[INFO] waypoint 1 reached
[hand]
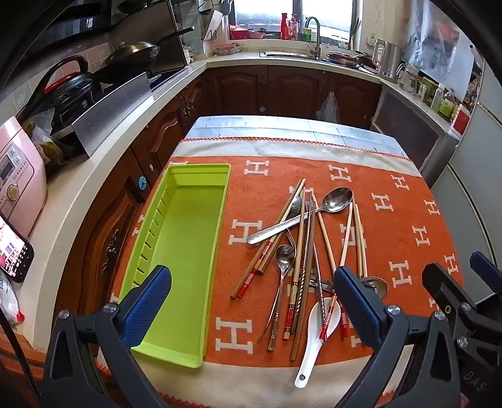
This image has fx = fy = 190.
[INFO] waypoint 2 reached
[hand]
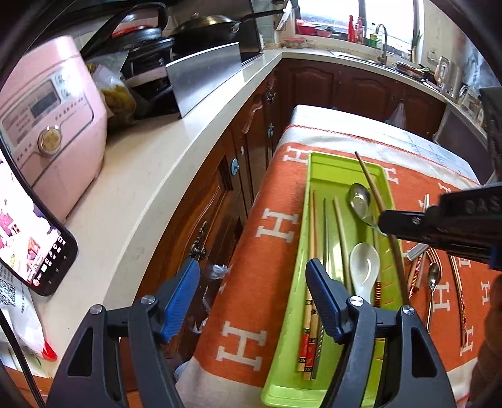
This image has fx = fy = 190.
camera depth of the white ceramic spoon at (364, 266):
0.187 m.
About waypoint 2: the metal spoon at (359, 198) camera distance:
0.238 m.
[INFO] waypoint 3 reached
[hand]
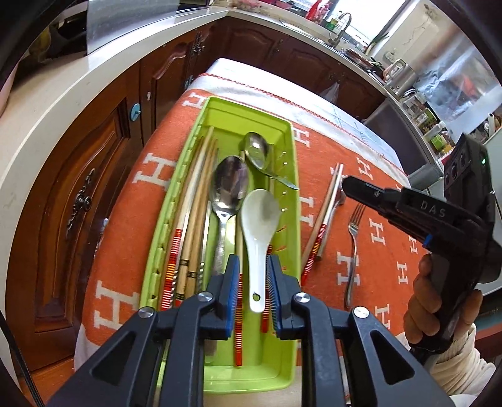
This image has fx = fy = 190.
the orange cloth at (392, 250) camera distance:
0.286 m.
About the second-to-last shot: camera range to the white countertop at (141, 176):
0.180 m.
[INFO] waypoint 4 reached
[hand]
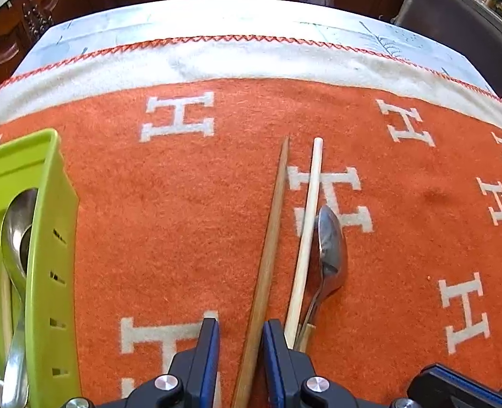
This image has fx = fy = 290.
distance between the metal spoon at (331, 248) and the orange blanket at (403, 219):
0.061 m.
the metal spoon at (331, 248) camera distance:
0.136 m.
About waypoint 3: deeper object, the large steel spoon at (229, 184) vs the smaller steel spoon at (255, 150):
The smaller steel spoon.
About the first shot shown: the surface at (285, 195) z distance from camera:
0.333 m.
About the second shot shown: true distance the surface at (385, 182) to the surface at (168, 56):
0.511 m.
